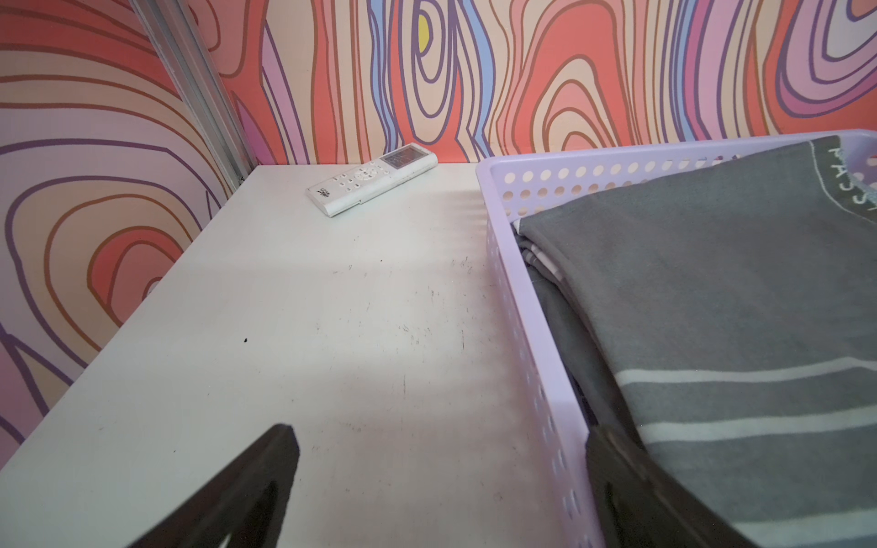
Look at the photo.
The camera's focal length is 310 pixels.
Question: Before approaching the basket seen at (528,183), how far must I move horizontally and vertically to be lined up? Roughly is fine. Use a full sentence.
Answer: For a straight-on approach to the basket, shift the end effector 7 centimetres to the right and 3 centimetres up.

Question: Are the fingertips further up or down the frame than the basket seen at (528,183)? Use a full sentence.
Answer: In the frame, the fingertips appear further down.

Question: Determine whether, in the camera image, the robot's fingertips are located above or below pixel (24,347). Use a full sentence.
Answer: The robot's fingertips appear below pixel (24,347) in the camera image.

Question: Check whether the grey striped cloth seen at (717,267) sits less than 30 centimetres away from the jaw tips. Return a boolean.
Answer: True

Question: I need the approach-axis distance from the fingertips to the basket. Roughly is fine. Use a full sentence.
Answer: In the gripper's forward direction, the gap from the tips to the basket measures 19 centimetres.

